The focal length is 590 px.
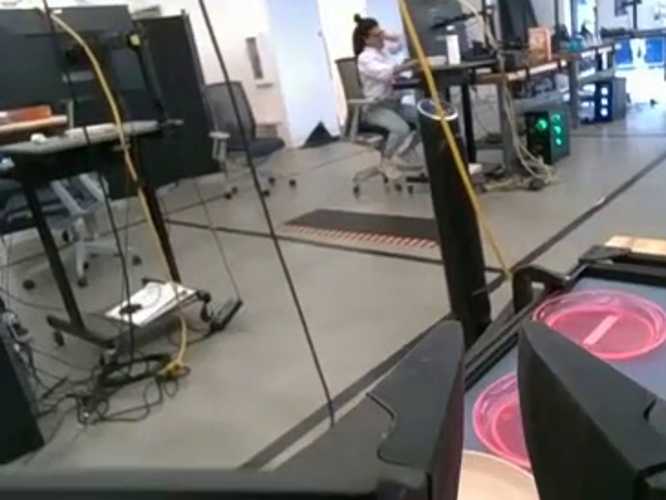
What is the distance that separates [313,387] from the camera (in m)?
2.470

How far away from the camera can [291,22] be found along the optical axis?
20.845 feet

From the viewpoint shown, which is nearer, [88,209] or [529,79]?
[88,209]

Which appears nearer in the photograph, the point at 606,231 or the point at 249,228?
the point at 606,231

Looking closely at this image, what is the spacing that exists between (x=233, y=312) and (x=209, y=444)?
1142 mm

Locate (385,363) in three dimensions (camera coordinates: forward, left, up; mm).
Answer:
(2508, -227, -481)

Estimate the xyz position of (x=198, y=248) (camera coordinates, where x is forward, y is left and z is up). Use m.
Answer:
(4.555, 0.953, 0.012)

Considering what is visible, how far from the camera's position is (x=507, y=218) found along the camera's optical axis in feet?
12.884

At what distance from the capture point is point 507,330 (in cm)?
69.5

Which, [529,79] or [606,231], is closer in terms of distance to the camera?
[606,231]

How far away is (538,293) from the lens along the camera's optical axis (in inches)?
30.40

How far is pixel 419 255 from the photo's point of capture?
365.5cm

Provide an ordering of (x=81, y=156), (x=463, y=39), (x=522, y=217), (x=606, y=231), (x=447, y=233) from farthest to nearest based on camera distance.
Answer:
(x=463, y=39)
(x=522, y=217)
(x=606, y=231)
(x=81, y=156)
(x=447, y=233)

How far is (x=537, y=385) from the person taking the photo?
0.286 ft

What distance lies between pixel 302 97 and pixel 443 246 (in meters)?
4.915

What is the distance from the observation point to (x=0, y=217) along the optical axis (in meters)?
4.384

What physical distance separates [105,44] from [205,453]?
5.773 feet

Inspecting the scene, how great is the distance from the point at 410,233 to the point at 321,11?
133.35 inches

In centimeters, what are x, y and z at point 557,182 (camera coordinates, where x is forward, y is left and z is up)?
(451.9, -178.8, 54.4)

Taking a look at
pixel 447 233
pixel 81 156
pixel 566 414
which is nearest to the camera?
pixel 566 414

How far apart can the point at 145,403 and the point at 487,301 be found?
1.496 m

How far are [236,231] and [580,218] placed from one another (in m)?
2.649

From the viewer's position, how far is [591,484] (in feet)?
0.215
